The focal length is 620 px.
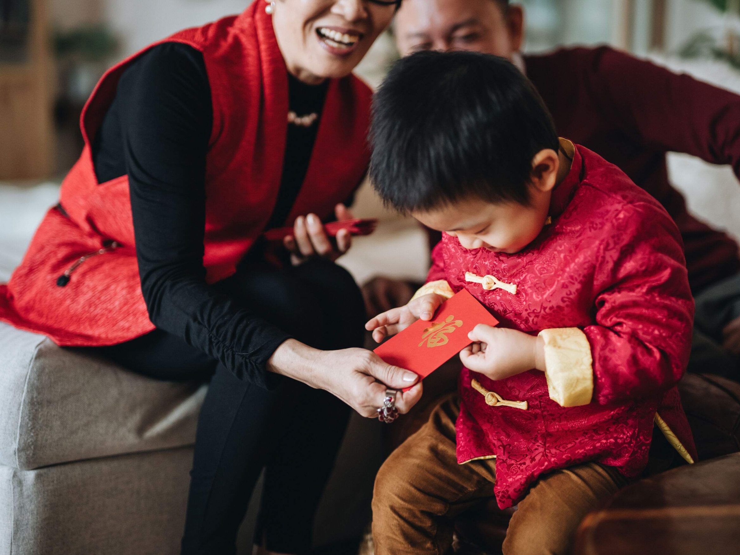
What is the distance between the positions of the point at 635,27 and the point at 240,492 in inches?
128

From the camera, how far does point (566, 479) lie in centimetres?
71

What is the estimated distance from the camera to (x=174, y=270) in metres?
0.83

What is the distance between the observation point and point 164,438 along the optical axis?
998 mm

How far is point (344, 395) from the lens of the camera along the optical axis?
0.72m

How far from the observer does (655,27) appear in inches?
126

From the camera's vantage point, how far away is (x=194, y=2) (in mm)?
3786

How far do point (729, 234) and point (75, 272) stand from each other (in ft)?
5.09

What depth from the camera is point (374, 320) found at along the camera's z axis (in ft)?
2.50

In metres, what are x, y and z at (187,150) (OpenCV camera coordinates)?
(-0.26, -0.18, 0.86)

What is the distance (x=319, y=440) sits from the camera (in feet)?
3.33

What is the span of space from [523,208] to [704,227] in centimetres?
82

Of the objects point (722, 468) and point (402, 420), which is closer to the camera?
point (722, 468)

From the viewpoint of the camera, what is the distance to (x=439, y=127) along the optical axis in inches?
23.7

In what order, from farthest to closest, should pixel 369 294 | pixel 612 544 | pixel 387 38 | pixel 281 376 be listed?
pixel 387 38 → pixel 369 294 → pixel 281 376 → pixel 612 544

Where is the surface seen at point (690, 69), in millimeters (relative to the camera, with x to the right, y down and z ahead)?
(884, -572, 1700)

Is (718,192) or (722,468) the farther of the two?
(718,192)

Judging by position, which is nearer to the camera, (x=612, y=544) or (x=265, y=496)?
(x=612, y=544)

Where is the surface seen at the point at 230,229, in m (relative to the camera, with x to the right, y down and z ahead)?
(-0.23, -0.08, 1.01)

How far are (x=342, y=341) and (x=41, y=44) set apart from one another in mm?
3645

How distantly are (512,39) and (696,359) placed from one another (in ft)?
2.40

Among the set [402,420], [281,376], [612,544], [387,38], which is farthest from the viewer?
[387,38]

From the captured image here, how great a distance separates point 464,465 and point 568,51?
915 mm
